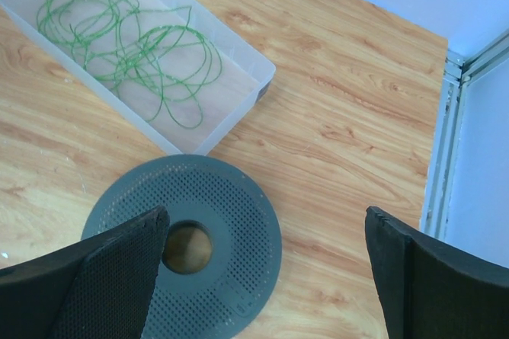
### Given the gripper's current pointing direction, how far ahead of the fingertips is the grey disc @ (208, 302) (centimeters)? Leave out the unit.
2.9

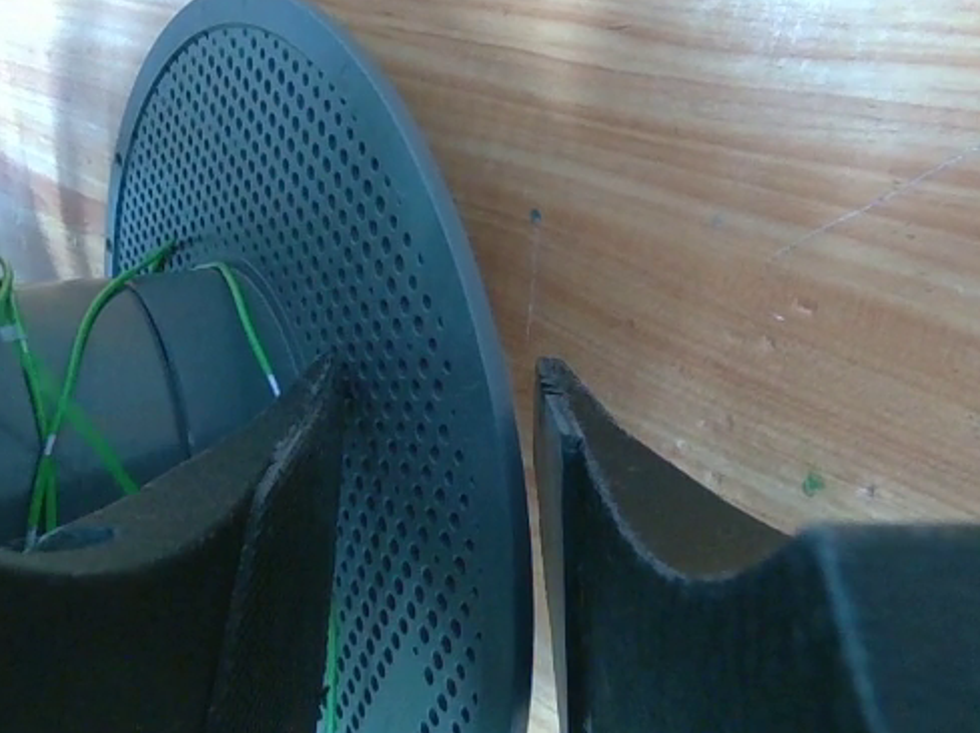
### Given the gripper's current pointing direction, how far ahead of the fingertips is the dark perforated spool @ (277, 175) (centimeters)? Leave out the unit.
4.0

